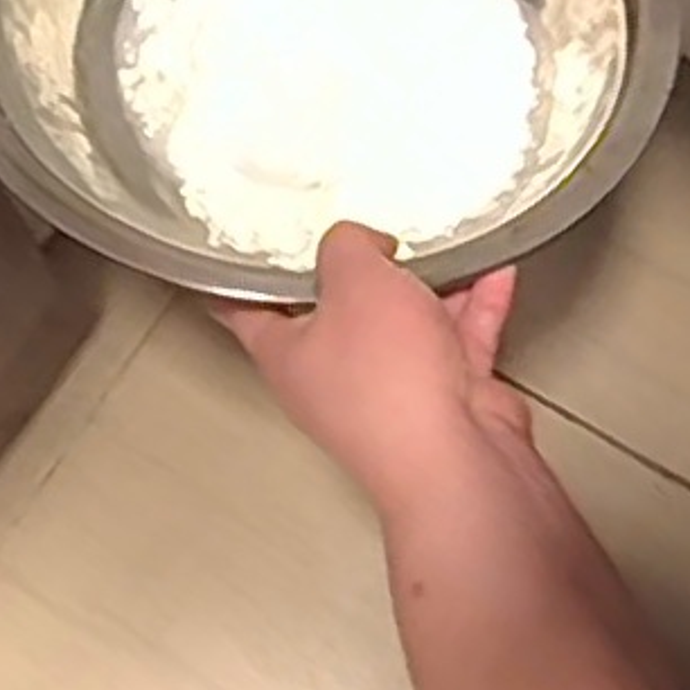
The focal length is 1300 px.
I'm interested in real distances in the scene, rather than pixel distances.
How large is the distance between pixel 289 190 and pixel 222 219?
0.031 m

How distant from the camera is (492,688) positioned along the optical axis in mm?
319

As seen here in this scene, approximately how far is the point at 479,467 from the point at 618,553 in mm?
369

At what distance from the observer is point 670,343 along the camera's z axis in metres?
0.729

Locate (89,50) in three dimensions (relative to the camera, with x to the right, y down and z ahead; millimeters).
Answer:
(-113, -129, 571)

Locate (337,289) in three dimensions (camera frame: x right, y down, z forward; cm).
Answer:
(-0.2, -1.7, 39.2)

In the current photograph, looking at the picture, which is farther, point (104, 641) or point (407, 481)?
point (104, 641)

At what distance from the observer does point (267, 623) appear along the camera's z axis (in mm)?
686

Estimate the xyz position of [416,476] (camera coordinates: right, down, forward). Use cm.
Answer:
(1.9, 3.5, 34.6)

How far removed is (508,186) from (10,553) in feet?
1.134

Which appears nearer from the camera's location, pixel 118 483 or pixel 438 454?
pixel 438 454

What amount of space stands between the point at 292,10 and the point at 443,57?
7.0 centimetres

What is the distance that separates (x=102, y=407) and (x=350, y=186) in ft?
0.848

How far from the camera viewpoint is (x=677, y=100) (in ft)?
2.539

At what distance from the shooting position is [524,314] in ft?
2.416

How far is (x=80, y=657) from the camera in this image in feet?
2.224

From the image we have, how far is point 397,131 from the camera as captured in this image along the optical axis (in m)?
0.556

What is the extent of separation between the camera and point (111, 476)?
0.710 metres

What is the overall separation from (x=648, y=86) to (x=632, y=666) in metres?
0.226

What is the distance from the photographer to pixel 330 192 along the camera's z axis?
531 millimetres
